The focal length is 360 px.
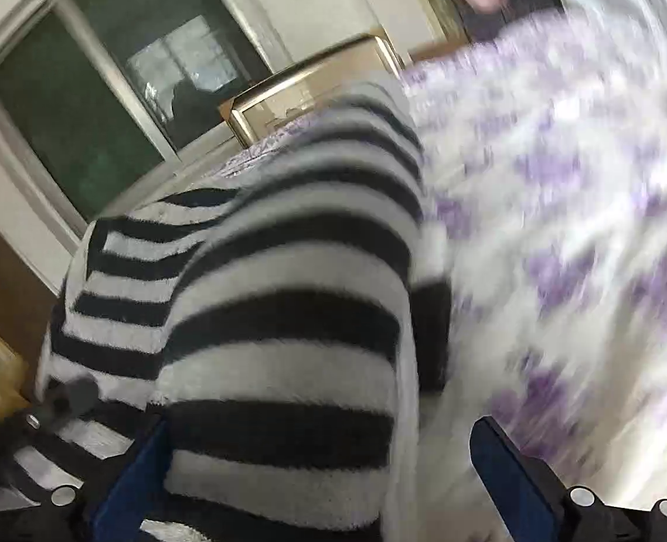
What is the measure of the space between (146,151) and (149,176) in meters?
0.100

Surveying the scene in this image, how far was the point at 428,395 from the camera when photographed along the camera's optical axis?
15.9cm

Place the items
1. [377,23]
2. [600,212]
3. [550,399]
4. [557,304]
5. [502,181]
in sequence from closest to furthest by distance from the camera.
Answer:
[550,399]
[557,304]
[600,212]
[502,181]
[377,23]

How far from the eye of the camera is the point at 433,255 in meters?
0.230

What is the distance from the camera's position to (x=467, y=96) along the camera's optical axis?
0.431 m

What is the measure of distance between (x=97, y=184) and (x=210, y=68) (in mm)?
645

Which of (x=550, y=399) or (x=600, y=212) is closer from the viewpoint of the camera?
(x=550, y=399)

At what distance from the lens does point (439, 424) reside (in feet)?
0.473

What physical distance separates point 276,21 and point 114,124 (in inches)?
27.86

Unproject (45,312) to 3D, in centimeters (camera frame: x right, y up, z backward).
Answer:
(-125.0, -13.0, -119.9)

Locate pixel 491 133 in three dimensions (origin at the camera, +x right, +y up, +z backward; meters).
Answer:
(0.161, 0.145, -0.329)

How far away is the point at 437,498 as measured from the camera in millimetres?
118

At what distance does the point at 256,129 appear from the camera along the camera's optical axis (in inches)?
44.24

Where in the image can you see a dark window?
[118,96]

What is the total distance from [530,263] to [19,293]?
1.719m

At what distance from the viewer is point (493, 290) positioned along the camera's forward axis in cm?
18.7

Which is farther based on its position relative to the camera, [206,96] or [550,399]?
[206,96]

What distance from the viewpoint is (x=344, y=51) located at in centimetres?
106.8
